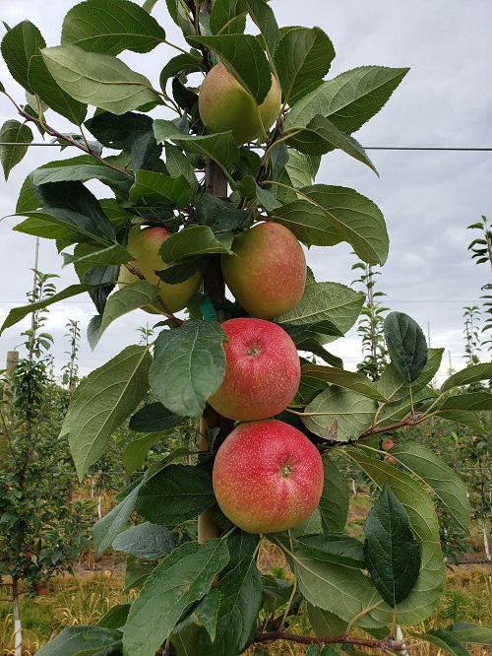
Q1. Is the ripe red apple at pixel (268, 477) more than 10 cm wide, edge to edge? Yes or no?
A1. no

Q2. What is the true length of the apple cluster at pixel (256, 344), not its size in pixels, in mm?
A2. 328 mm

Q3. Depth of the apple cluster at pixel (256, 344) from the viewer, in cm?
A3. 61 cm

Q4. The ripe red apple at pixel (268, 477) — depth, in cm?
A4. 61 cm

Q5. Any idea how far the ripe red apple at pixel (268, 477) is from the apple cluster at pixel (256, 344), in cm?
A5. 9 cm

